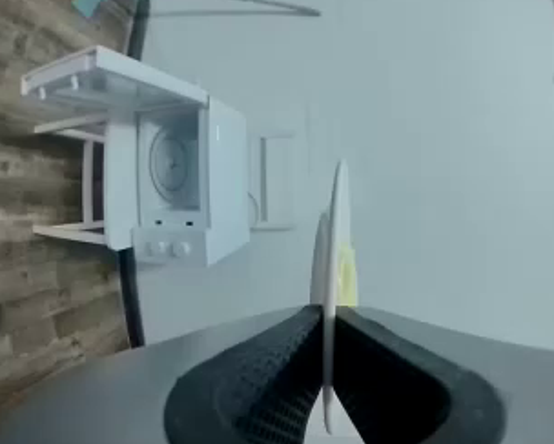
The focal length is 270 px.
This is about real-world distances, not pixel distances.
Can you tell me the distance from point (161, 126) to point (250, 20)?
2.078 ft

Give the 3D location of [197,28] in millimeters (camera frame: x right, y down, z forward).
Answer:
(-385, -849, 1042)

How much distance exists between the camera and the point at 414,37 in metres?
0.835

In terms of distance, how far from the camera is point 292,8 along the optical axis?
91.9 centimetres

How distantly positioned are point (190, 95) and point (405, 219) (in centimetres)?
81.0

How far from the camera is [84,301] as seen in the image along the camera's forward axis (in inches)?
40.69

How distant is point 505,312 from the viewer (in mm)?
884

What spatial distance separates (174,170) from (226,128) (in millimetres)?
231

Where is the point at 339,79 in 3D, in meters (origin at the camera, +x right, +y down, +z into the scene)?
(0.229, -0.541, 0.928)

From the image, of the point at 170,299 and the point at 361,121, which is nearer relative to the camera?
the point at 361,121

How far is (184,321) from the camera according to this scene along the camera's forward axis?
1.179 m

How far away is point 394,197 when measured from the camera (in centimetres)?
93.7

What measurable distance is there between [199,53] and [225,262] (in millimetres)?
893

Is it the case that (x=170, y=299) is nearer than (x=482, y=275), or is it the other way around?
(x=482, y=275)

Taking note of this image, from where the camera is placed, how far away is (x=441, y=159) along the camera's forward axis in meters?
0.878

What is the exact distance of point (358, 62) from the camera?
904 millimetres

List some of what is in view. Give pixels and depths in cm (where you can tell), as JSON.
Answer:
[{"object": "plate", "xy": [334, 259]}, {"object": "microwave", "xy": [174, 168], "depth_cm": 87.5}]

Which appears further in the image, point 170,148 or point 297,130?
point 297,130
